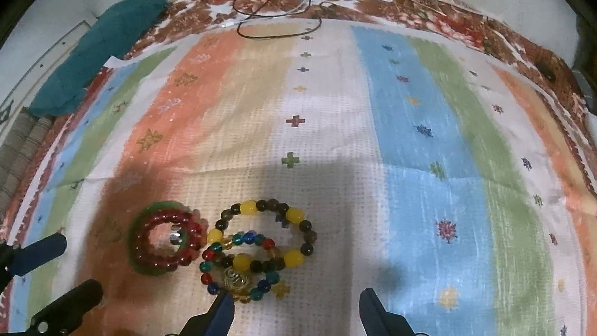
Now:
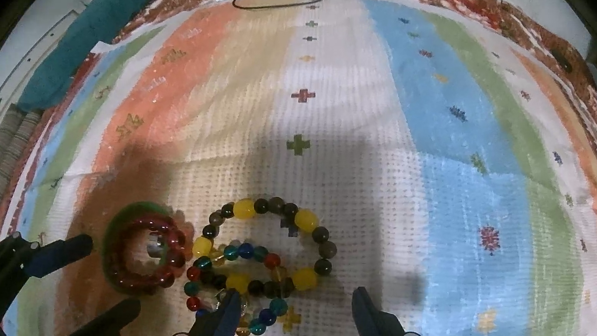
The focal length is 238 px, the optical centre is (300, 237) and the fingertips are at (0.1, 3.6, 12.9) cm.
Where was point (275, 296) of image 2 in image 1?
[270, 271]
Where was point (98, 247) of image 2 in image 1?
[123, 237]
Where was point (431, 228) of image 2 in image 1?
[392, 221]
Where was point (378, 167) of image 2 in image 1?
[350, 175]
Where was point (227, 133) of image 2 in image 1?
[236, 150]
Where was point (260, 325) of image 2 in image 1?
[259, 293]
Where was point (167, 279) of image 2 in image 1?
[186, 259]
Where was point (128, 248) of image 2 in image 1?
[153, 237]
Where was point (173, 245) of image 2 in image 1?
[192, 234]
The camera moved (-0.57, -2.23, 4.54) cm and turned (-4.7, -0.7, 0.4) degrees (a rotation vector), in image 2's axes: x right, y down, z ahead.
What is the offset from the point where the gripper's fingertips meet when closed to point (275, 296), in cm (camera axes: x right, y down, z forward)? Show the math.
Match in image 1: (270, 271)
Lens distortion: small
Without the rotation = (270, 271) rotated by (4.7, 0.7, -0.4) degrees = (273, 251)
Disparity in y = 251 - 296 = -45 px
Pixels from centre = 251 - 237 = 14 px
Depth = (focal length × move down - pixels from centre × move ahead) / disparity = (238 × (-2.23) - 14 × 4.54) / (-45) = (-530.74 - 63.56) / (-45) = -594.3 / (-45) = 13.2 cm
Right of the camera ≈ -1.5 cm
Down from the camera ≈ 3.4 cm
From the fingertips = (right, down, depth) - fingertips = (-1.5, 3.4, 13.2) - (0.1, 3.6, 12.9) = (-1.6, -0.2, 0.3) cm
Between the fingers? yes
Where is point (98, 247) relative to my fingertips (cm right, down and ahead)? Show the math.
Match in image 1: (123, 237)
Lens distortion: too large to triangulate
Depth ≈ 14.7 cm
Right of the camera ≈ -17.3 cm
Down from the camera ≈ 0.9 cm
From the fingertips = (right, down, depth) - fingertips = (-17.3, 0.9, 14.7) - (0.1, 3.6, 12.9) = (-17.4, -2.7, 1.8) cm
Between the fingers? no
